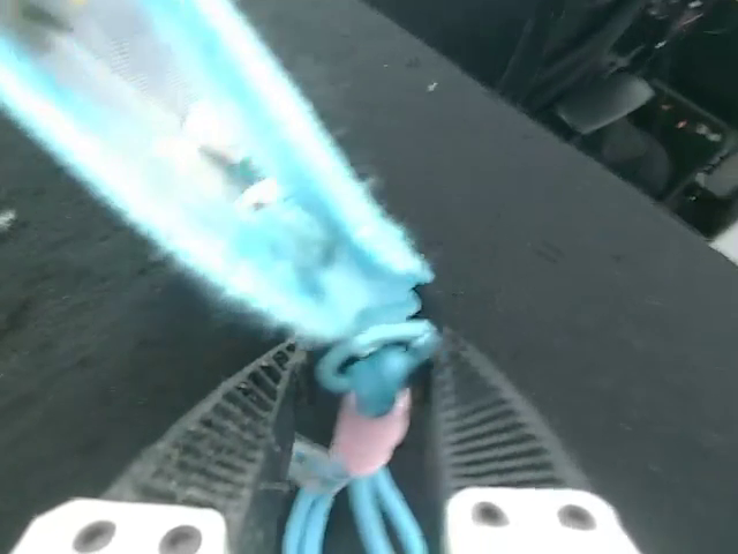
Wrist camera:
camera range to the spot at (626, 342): 11.7 in
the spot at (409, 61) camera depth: 16.9 in
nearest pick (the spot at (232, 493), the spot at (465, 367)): the spot at (232, 493)
